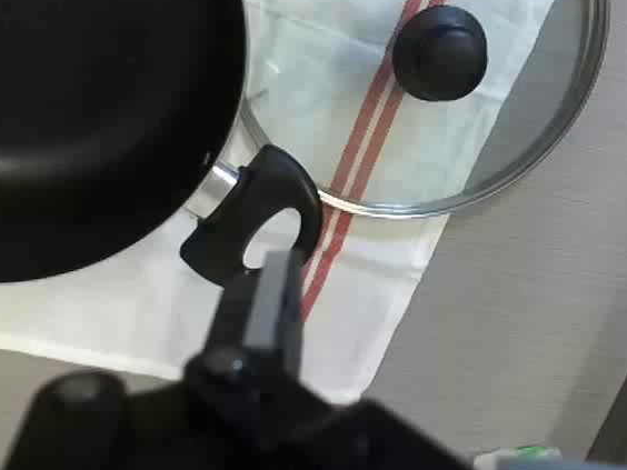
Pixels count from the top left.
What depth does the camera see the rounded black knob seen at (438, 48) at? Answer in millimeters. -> Approximately 471 mm.
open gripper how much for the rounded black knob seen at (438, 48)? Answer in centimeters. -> I'd estimate 5.7 cm.
